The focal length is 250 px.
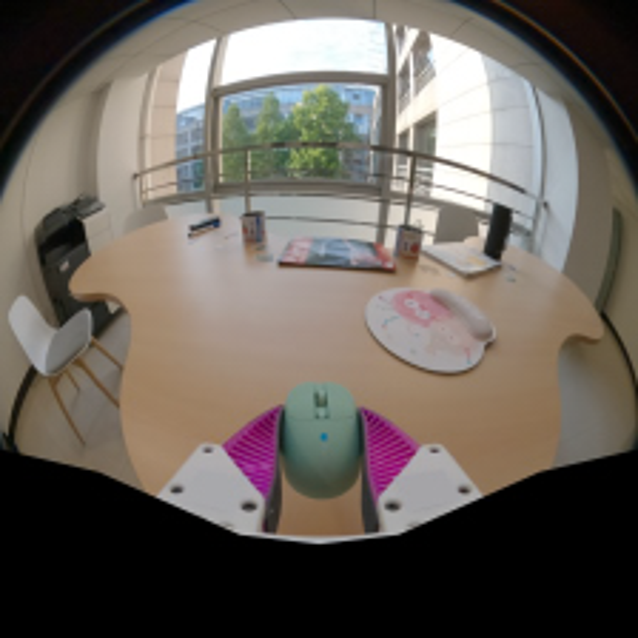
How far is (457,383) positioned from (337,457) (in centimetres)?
26.2

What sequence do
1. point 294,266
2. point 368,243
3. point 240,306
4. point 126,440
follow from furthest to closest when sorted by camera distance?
point 368,243 → point 294,266 → point 240,306 → point 126,440

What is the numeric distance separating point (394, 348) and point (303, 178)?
189.5cm

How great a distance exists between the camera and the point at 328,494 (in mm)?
109

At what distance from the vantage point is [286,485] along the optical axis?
0.642ft

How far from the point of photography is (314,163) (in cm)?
172.5

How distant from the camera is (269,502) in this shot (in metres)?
0.07

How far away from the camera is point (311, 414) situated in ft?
0.41

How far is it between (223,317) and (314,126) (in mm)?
1884

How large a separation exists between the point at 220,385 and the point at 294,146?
194.4 cm

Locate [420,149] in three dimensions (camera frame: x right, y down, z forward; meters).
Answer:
(0.808, -1.353, 1.533)

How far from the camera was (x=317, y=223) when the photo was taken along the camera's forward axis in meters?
1.99

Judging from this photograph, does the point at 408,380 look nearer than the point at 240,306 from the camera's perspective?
Yes

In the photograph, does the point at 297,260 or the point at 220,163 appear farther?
the point at 220,163

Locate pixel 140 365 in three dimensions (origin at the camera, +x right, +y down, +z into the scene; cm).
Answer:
(-26.7, 7.2, 29.7)

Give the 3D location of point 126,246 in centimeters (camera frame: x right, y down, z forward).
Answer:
(-81.9, -30.5, 78.3)

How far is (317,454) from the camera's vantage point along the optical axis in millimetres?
110

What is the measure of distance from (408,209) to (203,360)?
1.86 m

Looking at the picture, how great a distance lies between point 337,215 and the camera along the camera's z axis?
1.92 meters

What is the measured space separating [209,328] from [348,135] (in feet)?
6.23

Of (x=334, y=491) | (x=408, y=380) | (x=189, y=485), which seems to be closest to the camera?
(x=189, y=485)

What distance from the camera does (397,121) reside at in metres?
1.39

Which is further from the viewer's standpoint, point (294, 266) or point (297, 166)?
point (297, 166)
